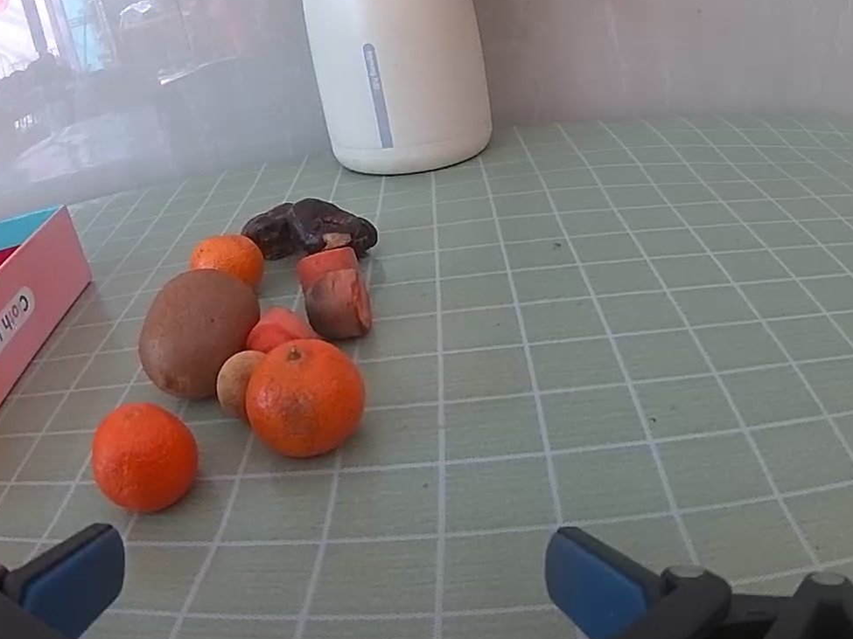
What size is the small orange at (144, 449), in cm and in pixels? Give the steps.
Real size ≈ 3.8 cm
Edge pixels: (144, 403), (144, 512)
Apparent size = 512 - 403 = 109 px
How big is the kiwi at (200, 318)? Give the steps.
Real size ≈ 5.5 cm
Edge pixels: (160, 387), (227, 275)
Apparent size = √((227 - 160)² + (387 - 275)²) = 131 px
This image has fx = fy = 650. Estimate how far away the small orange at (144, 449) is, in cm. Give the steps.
Distance = focal length × real size / apparent size = 650 × 3.8 / 109 = 22.7 cm
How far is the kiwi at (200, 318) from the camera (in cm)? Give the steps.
Distance = focal length × real size / apparent size = 650 × 5.5 / 131 = 27.3 cm
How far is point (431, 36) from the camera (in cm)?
40.1
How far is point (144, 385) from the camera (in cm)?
29.8
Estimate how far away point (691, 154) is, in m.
0.400
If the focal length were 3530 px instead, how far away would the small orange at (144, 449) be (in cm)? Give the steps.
Distance = focal length × real size / apparent size = 3530 × 3.8 / 109 = 123.1 cm
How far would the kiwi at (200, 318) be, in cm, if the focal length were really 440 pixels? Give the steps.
Distance = focal length × real size / apparent size = 440 × 5.5 / 131 = 18.5 cm
